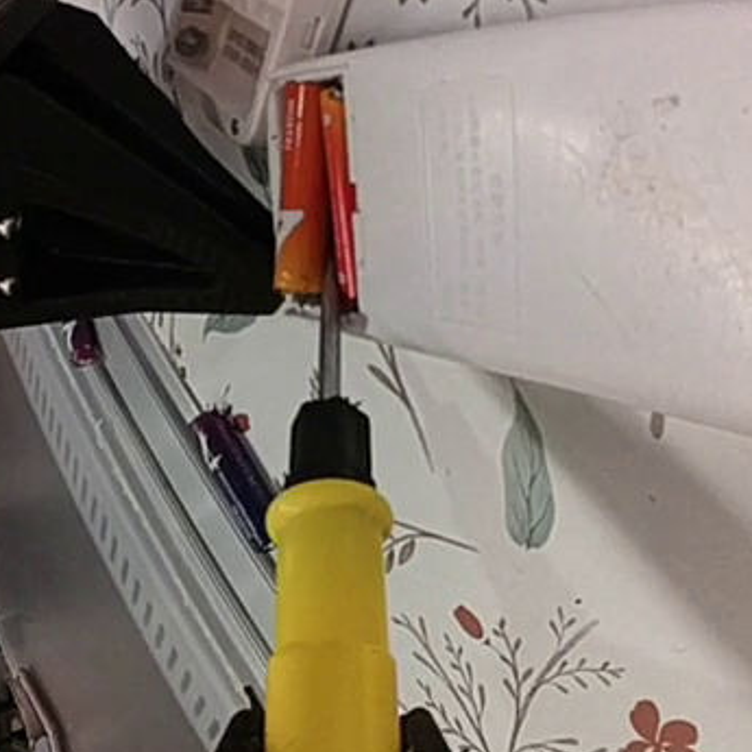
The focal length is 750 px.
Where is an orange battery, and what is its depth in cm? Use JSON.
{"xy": [304, 208], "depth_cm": 14.2}
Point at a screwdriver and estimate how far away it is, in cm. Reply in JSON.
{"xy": [332, 742], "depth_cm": 7.7}
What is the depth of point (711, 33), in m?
0.07
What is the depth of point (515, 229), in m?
0.10
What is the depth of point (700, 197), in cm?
7.9
